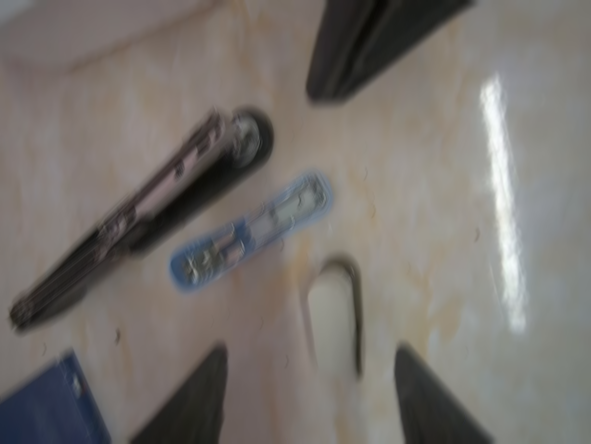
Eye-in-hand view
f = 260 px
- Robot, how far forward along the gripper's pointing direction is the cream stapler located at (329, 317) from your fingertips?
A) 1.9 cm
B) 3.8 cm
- B
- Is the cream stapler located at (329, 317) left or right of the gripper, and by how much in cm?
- Right by 1.2 cm.
